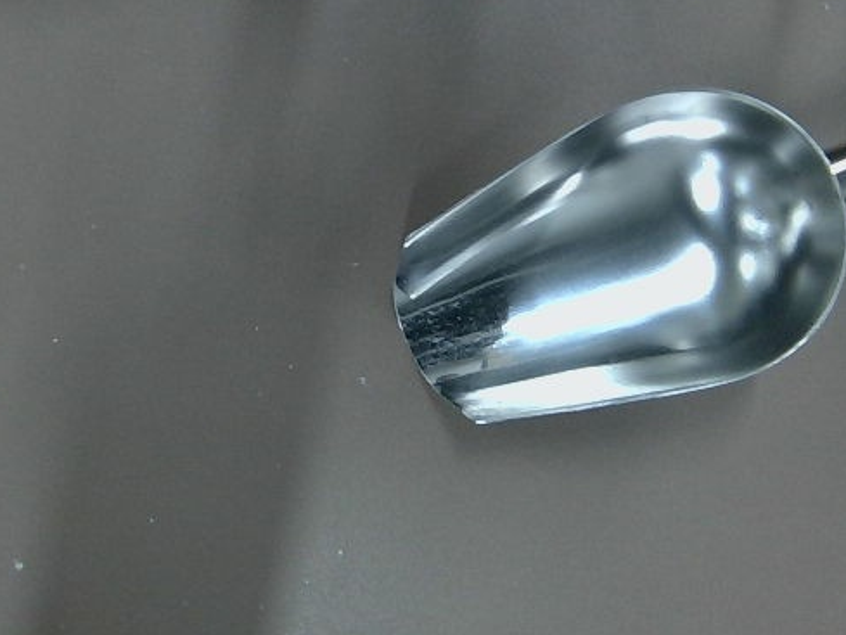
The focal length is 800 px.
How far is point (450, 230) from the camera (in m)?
0.280
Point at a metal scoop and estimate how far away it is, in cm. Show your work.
Location: (628, 258)
Edges: (635, 101), (693, 391)
Span in pixels = sqrt((693 - 635)**2 + (391 - 101)**2) = 296 px
Actual span ~ 9.9 cm
Depth = focal length * actual span / span in pixels = 800 * 9.9 / 296 = 26.8 cm
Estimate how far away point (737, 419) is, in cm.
29.5
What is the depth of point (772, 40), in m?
0.301
